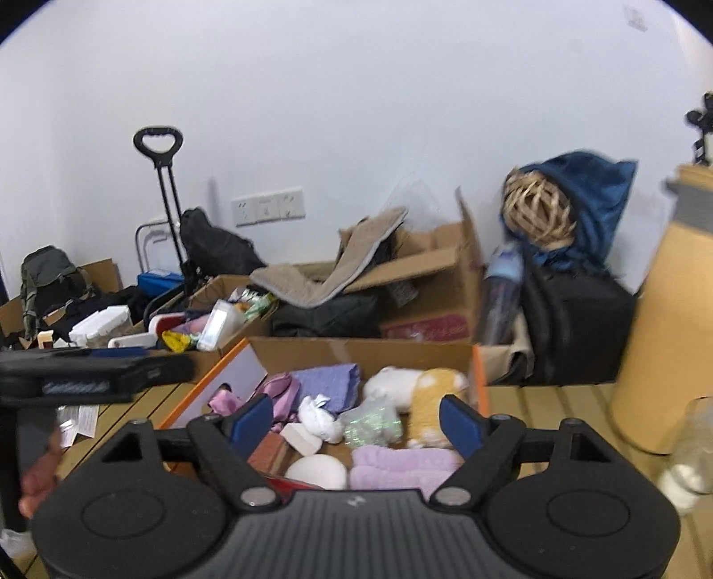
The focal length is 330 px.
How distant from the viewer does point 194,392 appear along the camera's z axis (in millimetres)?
358

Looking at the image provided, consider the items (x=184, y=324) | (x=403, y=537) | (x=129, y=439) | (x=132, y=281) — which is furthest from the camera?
(x=132, y=281)

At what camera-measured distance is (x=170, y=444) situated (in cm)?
8.1

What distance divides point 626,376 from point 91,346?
2.616 feet

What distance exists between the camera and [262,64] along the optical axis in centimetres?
74.5

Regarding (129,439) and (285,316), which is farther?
(285,316)

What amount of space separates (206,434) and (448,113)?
0.92 metres

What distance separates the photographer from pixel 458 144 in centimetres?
76.6

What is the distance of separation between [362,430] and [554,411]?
24.3cm

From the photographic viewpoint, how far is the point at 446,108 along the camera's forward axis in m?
0.73

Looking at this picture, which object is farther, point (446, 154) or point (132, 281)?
point (132, 281)

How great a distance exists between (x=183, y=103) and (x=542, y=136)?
3.706 ft

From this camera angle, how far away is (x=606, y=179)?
0.55 m

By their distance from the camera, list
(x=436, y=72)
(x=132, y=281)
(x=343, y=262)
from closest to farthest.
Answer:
1. (x=343, y=262)
2. (x=436, y=72)
3. (x=132, y=281)

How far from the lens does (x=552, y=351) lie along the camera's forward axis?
386 mm

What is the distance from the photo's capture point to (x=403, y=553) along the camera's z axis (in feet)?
0.14

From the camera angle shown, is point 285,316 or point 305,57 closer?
point 285,316

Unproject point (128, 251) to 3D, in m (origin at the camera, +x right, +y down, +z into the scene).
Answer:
(-0.975, -0.301, 1.142)

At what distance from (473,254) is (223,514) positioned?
615 millimetres

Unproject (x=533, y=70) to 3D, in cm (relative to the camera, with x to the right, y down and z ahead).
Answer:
(47.8, -68.6, 60.8)

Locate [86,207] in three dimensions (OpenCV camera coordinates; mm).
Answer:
(-1243, -529, 1071)

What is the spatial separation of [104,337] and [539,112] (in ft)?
3.73

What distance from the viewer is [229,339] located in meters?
0.47
